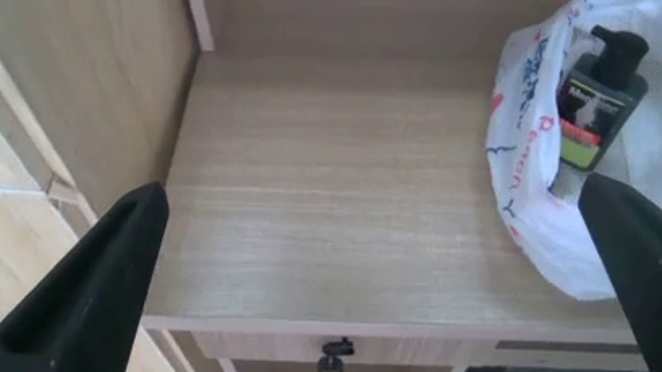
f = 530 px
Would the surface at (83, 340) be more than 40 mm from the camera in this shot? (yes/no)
Yes
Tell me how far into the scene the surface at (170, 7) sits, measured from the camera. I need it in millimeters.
546 mm
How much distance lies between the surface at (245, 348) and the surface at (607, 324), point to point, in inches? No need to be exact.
13 in
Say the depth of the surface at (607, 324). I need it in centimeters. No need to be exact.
44 cm
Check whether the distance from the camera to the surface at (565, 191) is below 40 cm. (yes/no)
No
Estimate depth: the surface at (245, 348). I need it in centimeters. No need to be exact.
53 cm
